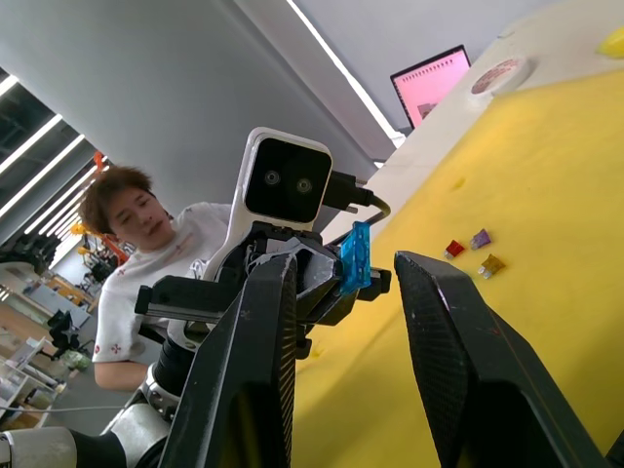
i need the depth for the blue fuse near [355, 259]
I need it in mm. 105
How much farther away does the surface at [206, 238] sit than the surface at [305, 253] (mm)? 903
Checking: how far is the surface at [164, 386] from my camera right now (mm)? 331
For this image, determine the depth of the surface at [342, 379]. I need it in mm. 367
